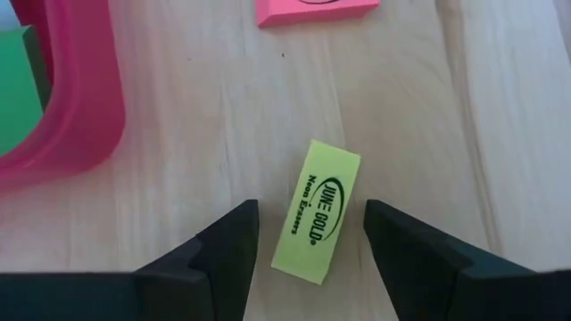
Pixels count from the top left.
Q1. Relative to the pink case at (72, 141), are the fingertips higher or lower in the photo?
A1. lower

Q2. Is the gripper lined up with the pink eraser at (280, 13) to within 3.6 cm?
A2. no

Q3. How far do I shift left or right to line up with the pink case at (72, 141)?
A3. left by 7.5 cm

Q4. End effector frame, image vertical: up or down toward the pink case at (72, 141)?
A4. up

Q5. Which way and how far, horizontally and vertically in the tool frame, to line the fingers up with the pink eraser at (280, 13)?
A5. left by 1.3 cm, then up by 7.1 cm

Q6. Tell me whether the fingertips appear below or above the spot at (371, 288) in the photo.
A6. above

